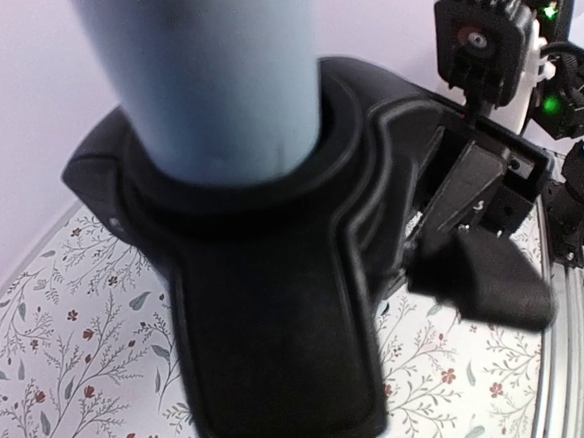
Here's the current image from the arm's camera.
- How far away does the point at (465,145) sit from the point where this was shot? Answer in a sentence.
- The depth is 141 mm.
- Report the point-to-point distance between the point at (552,198) and the point at (432,436). Answer in a sentence.
- The distance is about 437 mm.
- what depth is the point at (432,436) at
Tell me briefly.
- Maybe 279 mm.
- Between the point at (516,371) and the point at (458,28), what's closest to the camera? Answer in a sentence.
- The nearer one is the point at (458,28).
- Check whether the point at (412,244) lies at a greater depth than the point at (552,198).
- no
- What distance separates the point at (85,211) from the point at (465,145)? Tell me briefly.
- 541 mm
- How far from the point at (516,371) is the point at (458,28)? Tell me briefly.
- About 386 mm apart.
